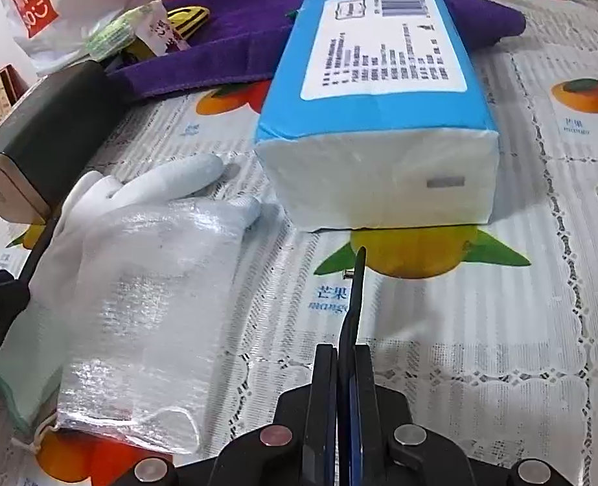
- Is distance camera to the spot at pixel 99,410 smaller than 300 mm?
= Yes
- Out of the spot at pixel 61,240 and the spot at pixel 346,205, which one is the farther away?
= spot at pixel 61,240
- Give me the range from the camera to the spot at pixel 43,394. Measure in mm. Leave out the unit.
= 155
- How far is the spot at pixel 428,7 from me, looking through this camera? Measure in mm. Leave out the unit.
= 181
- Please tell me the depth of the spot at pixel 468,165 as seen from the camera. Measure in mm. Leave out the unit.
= 134
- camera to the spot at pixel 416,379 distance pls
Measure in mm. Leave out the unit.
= 128
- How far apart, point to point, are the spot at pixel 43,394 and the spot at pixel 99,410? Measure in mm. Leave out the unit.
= 44
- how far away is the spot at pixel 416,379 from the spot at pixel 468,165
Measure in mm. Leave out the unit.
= 79
